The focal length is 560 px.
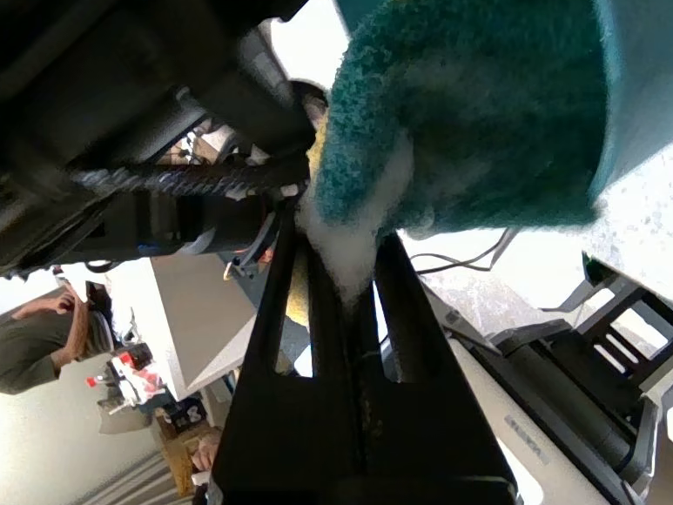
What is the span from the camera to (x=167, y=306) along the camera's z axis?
1.507 meters

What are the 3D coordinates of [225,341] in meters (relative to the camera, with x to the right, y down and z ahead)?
(-0.346, 0.273, 1.715)

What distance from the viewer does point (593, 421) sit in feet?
1.759

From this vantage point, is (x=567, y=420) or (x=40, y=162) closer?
(x=40, y=162)

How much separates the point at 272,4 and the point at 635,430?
616 mm

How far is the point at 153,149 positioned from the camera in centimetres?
16.5

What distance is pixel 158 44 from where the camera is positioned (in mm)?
137

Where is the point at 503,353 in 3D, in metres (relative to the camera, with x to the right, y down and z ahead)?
(0.151, 0.092, 0.535)

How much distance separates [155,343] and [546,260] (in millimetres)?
1100

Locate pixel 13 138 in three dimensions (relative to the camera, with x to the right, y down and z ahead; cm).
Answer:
(-9.4, -3.3, 15.2)

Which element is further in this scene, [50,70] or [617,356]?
[617,356]

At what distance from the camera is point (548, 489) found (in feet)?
1.327

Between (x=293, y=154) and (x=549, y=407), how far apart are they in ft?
1.343

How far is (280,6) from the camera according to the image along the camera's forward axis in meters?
0.151

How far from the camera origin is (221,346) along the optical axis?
1.715 meters

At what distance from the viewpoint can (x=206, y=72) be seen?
0.413ft

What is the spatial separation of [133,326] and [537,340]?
139.7 cm

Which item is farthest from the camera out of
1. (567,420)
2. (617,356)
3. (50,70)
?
(617,356)

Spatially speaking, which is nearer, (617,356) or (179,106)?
(179,106)

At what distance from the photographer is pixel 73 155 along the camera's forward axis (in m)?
0.156

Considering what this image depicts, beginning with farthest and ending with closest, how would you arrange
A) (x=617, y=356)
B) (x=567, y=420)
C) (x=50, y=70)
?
(x=617, y=356), (x=567, y=420), (x=50, y=70)

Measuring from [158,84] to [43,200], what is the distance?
0.193ft
